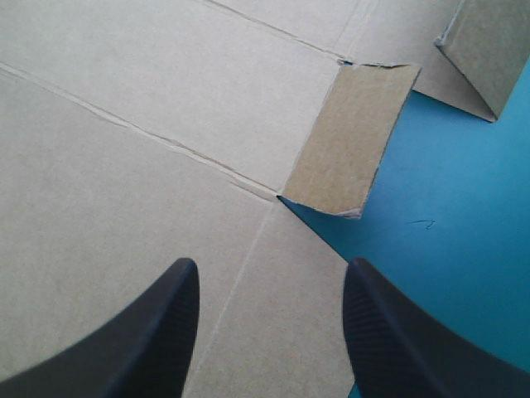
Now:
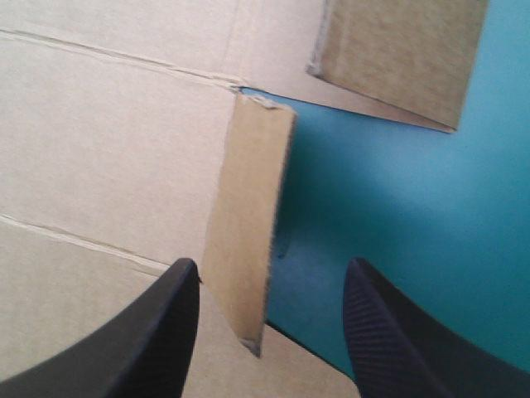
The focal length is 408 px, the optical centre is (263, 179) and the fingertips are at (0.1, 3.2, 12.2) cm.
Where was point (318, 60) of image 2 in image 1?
[444, 37]
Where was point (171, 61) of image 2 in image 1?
[297, 33]
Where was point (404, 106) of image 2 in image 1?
[476, 87]
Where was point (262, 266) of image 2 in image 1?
[373, 162]
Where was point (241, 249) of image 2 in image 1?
[346, 160]
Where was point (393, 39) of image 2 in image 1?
[483, 40]
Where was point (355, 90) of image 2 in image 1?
[455, 65]
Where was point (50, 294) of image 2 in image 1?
[157, 192]
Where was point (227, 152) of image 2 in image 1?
[325, 106]
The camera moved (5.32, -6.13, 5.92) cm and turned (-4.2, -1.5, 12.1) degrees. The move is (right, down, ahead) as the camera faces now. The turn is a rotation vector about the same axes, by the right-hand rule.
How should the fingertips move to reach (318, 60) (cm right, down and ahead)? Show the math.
In image 1: (444, 37)
Lens distortion: small
Corrected for the turn = (444, 37) rotated by (4.2, 1.5, -12.1) degrees = (424, -37)
Disparity in x = 424 - 318 = 106 px
Pixels from centre = 424 - 263 = 161 px
Depth = (focal length × move right - pixels from centre × move ahead) / disparity = (408 × 5.32 - 161 × 5.92) / 106 = (2170.56 - 953.12) / 106 = 1217.44 / 106 = 11.5 cm
Right of the camera = (x - centre x) × depth / focal length = (318 - 263) × 11.5 / 408 = 1.6 cm
Down from the camera = (y - centre y) × depth / focal length = (60 - 179) × 11.5 / 408 = -3.4 cm
Offset = (right, down, depth) - fingertips = (1.6, -3.4, 11.5) - (0.1, 3.2, 12.2) = (1.5, -6.6, -0.7) cm
Between the fingers? no
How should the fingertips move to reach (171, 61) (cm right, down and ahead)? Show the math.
In image 1: (297, 33)
Lens distortion: small
Corrected for the turn = (297, 33) rotated by (4.2, 1.5, -12.1) degrees = (273, -7)
Disparity in x = 273 - 171 = 102 px
Pixels from centre = 273 - 263 = 10 px
Depth = (focal length × move right - pixels from centre × move ahead) / disparity = (408 × 5.32 - 10 × 5.92) / 102 = (2170.56 - 59.2) / 102 = 2111.36 / 102 = 20.7 cm
Right of the camera = (x - centre x) × depth / focal length = (171 - 263) × 20.7 / 408 = -4.7 cm
Down from the camera = (y - centre y) × depth / focal length = (61 - 179) × 20.7 / 408 = -6.0 cm
Offset = (right, down, depth) - fingertips = (-4.7, -6.0, 20.7) - (0.1, 3.2, 12.2) = (-4.8, -9.2, 8.5) cm
Between the fingers? no
